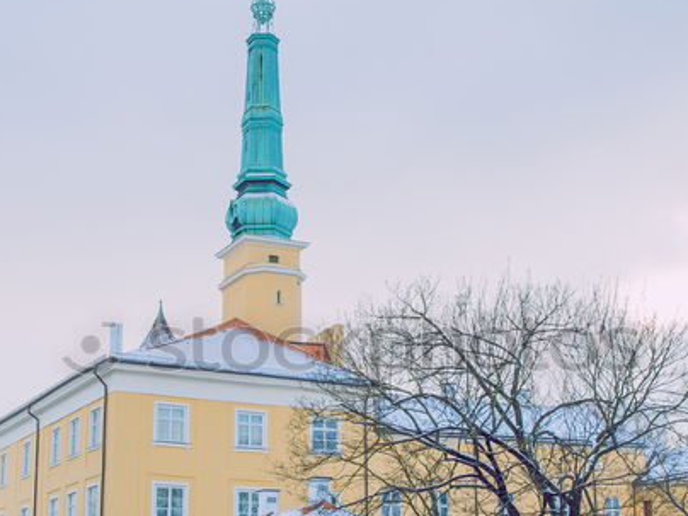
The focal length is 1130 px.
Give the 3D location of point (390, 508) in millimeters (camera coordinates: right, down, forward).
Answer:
(1518, 8143, 36085)

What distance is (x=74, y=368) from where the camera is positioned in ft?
143

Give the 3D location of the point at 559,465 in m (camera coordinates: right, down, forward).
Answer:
(5.17, 5.00, 26.72)

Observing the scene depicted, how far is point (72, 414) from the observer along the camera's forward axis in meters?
44.4

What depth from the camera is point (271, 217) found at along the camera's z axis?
58032 millimetres

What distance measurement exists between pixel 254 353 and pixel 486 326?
20.7 metres

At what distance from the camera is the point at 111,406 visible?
40.4 m

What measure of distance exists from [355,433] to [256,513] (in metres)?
4.85

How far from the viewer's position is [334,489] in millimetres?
39969

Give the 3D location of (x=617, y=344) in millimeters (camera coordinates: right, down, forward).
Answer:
(6118, 1960, 25139)

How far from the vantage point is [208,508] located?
41.3 metres

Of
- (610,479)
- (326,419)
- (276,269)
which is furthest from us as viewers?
(276,269)

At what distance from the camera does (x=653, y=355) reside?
984 inches

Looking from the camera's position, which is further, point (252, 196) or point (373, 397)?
point (252, 196)

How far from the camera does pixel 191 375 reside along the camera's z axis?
41.7 metres

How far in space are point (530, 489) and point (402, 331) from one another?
15.6 feet

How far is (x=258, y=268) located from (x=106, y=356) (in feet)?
55.3

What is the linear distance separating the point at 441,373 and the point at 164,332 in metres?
48.8

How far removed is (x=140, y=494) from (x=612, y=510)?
61.0 feet

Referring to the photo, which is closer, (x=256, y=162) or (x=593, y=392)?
(x=593, y=392)

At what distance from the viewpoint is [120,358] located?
4011 centimetres

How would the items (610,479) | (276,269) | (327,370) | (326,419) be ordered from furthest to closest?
1. (276,269)
2. (326,419)
3. (327,370)
4. (610,479)

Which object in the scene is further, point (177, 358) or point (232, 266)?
point (232, 266)
